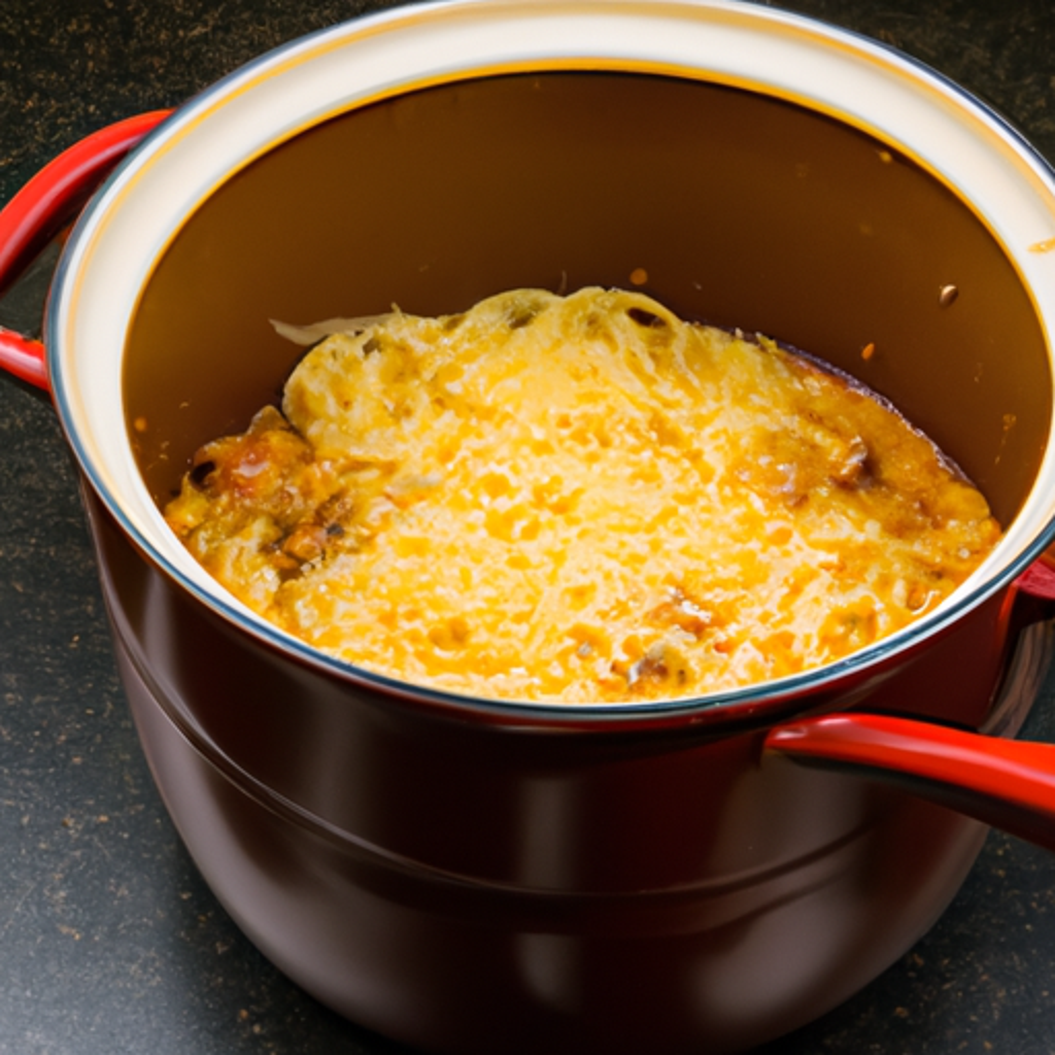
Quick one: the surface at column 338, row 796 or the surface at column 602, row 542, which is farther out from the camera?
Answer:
surface at column 602, row 542
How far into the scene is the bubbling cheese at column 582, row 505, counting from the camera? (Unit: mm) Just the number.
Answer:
546
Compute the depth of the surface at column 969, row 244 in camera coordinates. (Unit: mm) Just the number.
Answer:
534
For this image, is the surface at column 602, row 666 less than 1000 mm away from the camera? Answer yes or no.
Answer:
yes
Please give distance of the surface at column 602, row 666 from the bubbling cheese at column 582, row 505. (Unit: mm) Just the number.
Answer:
47
